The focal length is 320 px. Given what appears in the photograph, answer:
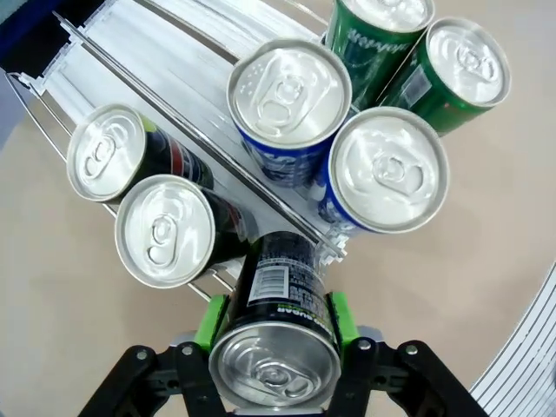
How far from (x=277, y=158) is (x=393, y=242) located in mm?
166

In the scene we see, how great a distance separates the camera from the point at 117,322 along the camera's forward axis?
0.261 metres

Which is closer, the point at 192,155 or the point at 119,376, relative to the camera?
the point at 119,376

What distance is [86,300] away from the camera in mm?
262

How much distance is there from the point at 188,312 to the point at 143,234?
0.147m

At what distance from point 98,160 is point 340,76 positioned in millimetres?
124

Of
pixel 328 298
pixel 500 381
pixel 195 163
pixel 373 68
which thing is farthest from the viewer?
pixel 500 381

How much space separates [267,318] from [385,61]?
142mm

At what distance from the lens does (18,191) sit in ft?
0.883

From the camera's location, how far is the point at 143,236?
0.138 metres

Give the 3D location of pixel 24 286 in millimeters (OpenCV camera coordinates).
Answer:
(-291, 87, 264)

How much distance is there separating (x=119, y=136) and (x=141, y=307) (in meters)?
0.181

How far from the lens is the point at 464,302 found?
0.256m

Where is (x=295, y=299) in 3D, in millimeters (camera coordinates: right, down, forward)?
(6, 33, 114)

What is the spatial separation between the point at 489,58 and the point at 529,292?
10.58 inches

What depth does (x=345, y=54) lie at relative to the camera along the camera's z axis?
16.1cm

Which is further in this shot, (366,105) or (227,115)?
(227,115)

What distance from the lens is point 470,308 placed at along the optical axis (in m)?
0.255

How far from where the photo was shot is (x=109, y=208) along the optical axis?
0.259 meters

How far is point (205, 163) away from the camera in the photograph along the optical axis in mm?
252

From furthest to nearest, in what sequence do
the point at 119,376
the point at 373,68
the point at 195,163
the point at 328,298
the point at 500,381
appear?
1. the point at 500,381
2. the point at 195,163
3. the point at 373,68
4. the point at 328,298
5. the point at 119,376

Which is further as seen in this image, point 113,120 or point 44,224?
point 44,224

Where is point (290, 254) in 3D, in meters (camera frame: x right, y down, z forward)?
(0.006, 0.022, 0.158)
